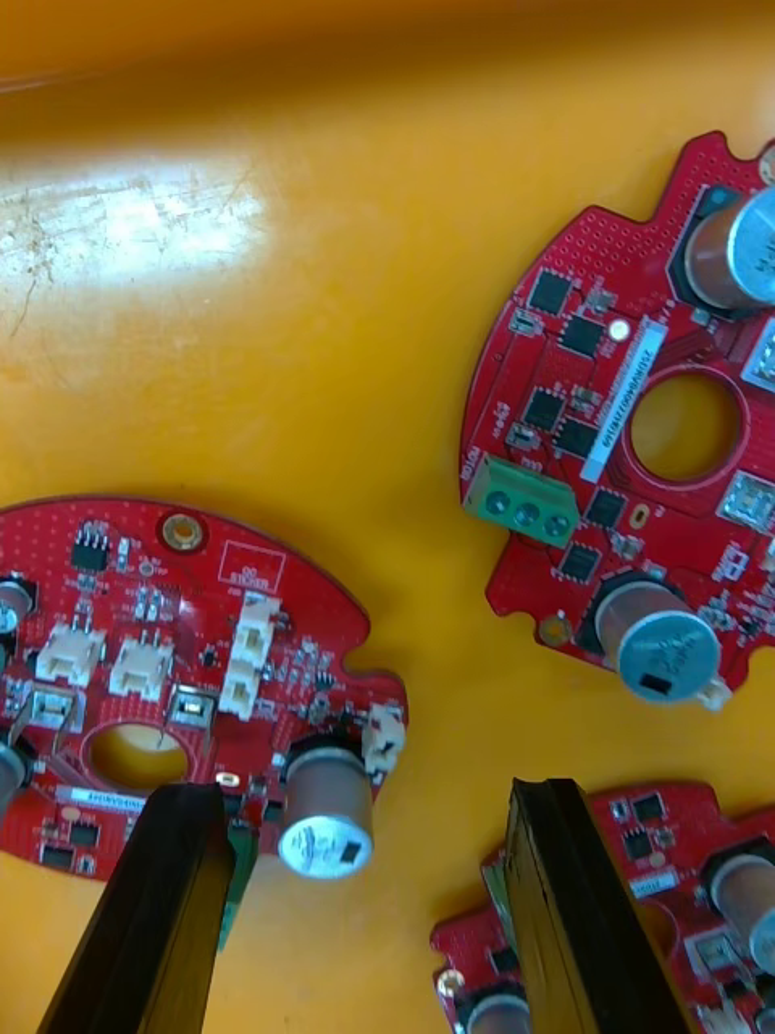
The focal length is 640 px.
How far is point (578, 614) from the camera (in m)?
0.12
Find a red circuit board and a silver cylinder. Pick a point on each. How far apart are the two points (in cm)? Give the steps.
Red circuit board: at (192, 601), depth: about 10.3 cm
Silver cylinder: at (326, 819), depth: about 10.3 cm
Offset in the image plane: about 4.2 cm
Depth offset = 10.3 - 10.3 = 0.0 cm
Straight-line distance = sqrt(offset in the image plane^2 + depth offset^2) = sqrt(4.2^2 + 0.0^2) = 4.2 cm
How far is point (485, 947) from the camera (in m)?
0.14
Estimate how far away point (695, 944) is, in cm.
14.4
